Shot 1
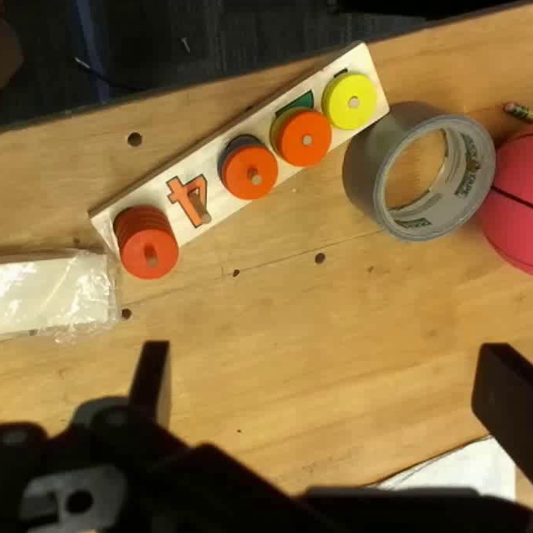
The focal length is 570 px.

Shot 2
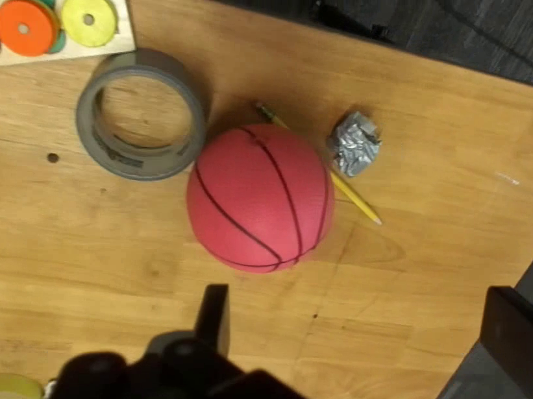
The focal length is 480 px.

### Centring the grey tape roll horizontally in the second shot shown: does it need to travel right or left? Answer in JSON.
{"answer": "right"}

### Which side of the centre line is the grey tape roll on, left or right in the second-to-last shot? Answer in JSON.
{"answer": "right"}

